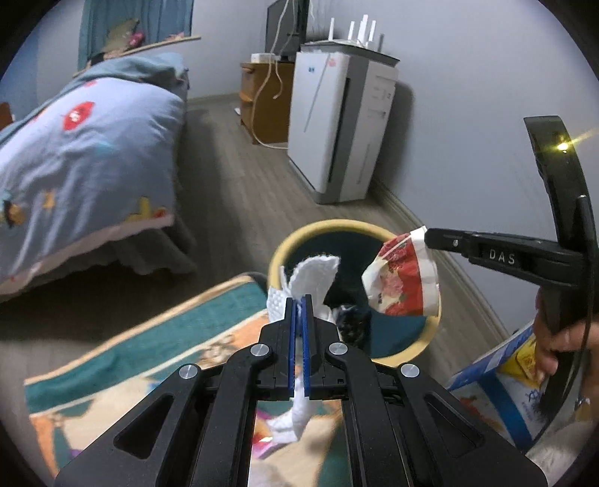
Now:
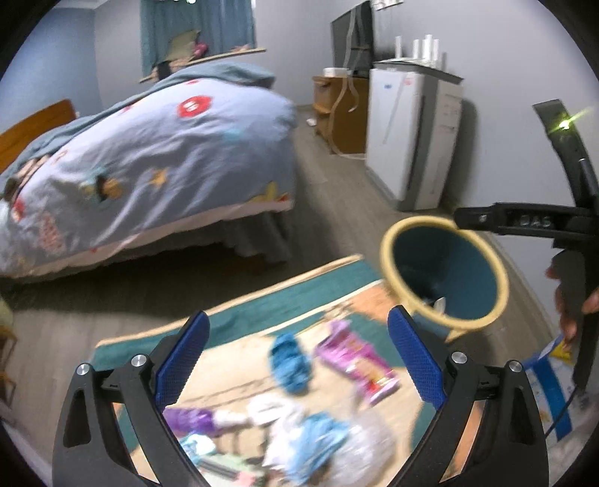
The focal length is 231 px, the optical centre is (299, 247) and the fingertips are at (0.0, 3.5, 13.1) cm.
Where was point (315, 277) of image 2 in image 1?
[195, 307]
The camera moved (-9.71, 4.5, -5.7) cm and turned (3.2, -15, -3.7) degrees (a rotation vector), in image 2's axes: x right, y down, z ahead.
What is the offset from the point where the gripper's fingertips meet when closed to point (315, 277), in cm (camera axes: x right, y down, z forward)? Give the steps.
Same point in image 1: (195, 307)
Lens distortion: too large to triangulate
Depth by eye ≈ 36.8 cm
Right of the camera = (x - centre x) * depth / focal length = (315 - 299) * 36.8 / 231 = 2.5 cm
Down from the camera = (y - centre y) * depth / focal length = (277 - 247) * 36.8 / 231 = 4.8 cm
From the fingertips = (right, down, depth) - fingertips = (2.5, 4.8, 36.8) - (0.0, 3.5, 13.1) = (2.5, 1.3, 23.7) cm
Is that point where the fingertips would close? no
